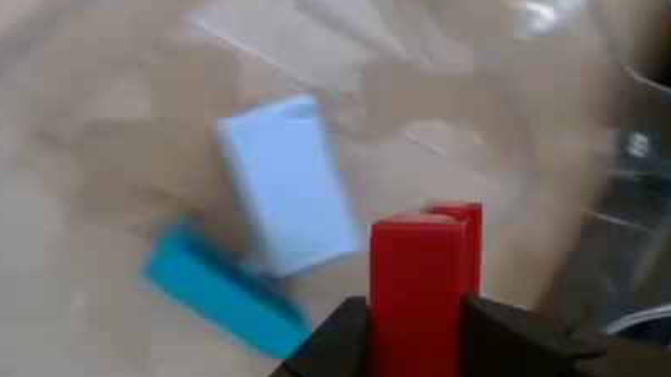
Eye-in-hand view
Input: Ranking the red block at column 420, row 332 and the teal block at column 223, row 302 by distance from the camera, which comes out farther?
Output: teal block
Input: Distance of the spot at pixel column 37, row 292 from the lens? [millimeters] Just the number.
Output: 207
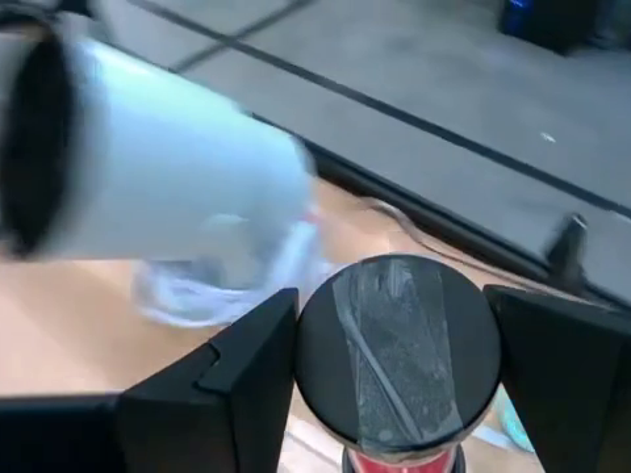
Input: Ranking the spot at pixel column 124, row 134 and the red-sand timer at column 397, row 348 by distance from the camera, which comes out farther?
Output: spot at pixel column 124, row 134
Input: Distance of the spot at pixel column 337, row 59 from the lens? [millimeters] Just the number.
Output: 2215
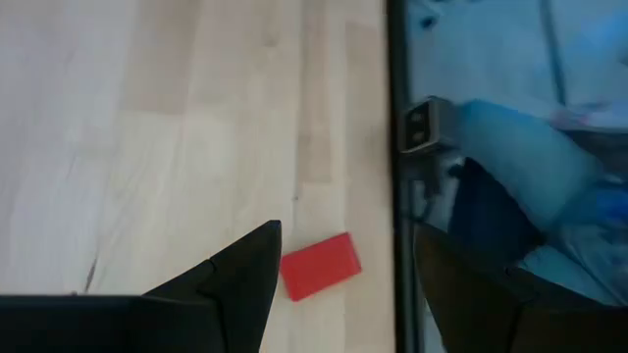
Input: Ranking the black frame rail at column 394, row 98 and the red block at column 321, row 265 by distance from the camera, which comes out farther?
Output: black frame rail
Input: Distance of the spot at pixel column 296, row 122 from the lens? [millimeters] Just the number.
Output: 283
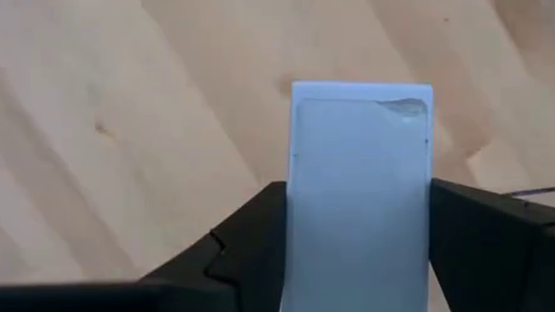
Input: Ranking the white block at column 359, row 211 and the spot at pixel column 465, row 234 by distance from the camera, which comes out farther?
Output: white block at column 359, row 211
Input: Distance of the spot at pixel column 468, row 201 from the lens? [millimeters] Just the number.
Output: 80
